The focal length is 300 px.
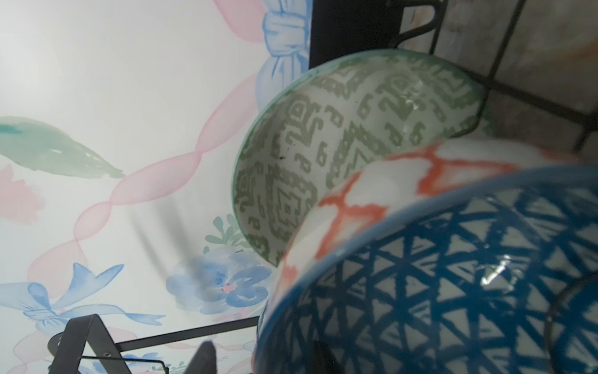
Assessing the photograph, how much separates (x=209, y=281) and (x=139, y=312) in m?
0.111

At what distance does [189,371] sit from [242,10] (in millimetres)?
180

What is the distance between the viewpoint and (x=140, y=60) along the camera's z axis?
182 millimetres

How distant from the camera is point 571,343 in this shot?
4.50 inches

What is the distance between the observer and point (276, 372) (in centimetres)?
9.1

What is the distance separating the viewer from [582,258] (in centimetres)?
10.7

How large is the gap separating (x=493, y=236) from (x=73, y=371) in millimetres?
242

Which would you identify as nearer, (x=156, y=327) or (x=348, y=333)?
(x=348, y=333)

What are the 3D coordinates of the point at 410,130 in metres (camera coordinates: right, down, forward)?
(0.046, -0.022, 0.134)

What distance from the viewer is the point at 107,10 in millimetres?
160

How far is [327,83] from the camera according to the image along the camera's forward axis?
121mm

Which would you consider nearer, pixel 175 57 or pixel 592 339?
pixel 592 339

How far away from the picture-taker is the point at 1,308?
1.006 ft

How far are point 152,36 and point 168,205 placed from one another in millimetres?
144

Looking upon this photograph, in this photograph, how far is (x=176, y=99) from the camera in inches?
8.08

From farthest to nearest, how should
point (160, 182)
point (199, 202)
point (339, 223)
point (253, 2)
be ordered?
point (199, 202) → point (160, 182) → point (253, 2) → point (339, 223)

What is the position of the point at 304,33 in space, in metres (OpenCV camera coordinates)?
(0.002, -0.095, 0.201)
